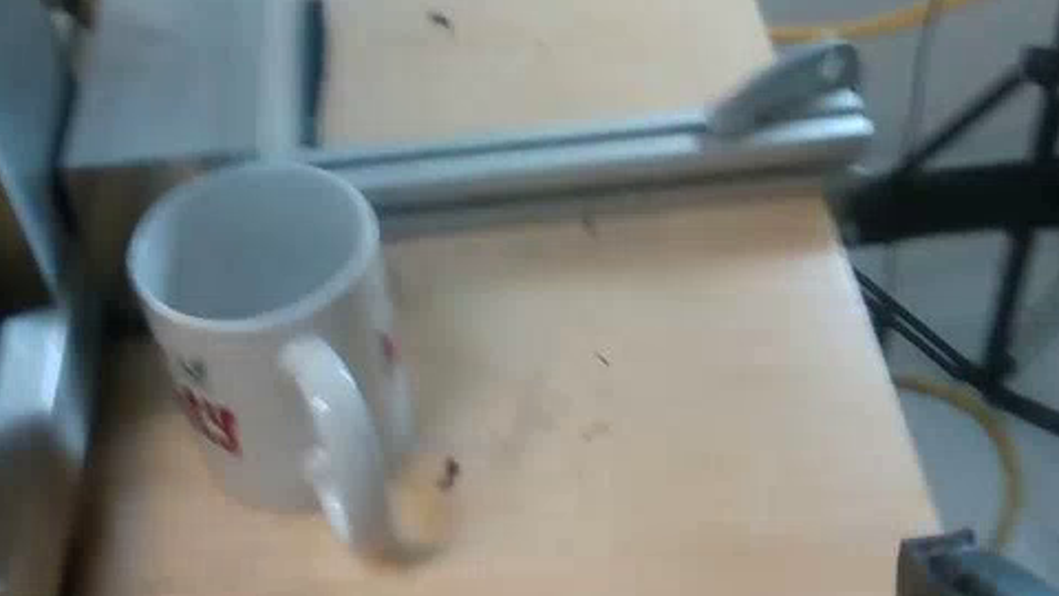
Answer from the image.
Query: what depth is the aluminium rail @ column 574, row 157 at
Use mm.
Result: It's roughly 557 millimeters from the lens.
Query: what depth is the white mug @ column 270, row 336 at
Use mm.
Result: It's roughly 416 millimeters from the lens.
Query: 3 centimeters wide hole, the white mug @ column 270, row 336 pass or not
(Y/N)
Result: N
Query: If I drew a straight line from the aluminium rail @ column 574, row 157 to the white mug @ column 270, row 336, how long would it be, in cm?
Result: Just about 19.5 centimeters.
